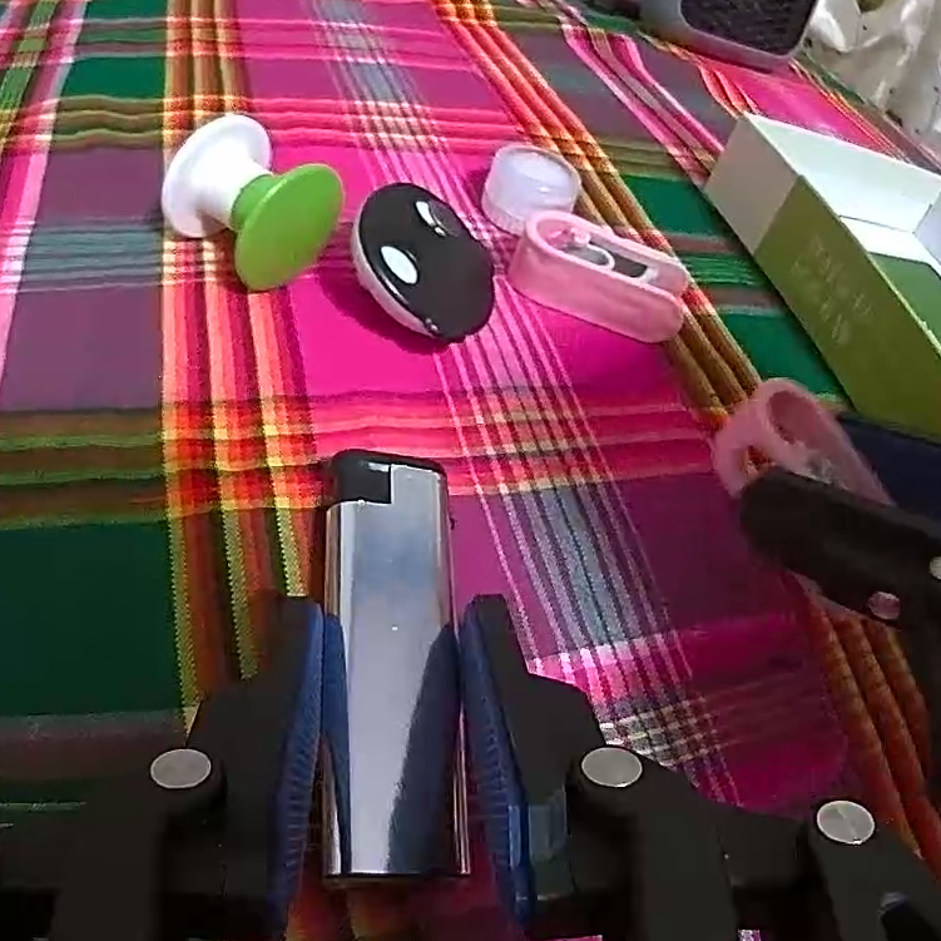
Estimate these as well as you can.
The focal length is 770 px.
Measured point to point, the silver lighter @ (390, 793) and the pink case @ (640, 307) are 0.138 m apart.
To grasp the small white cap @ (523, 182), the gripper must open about 0.026 m.
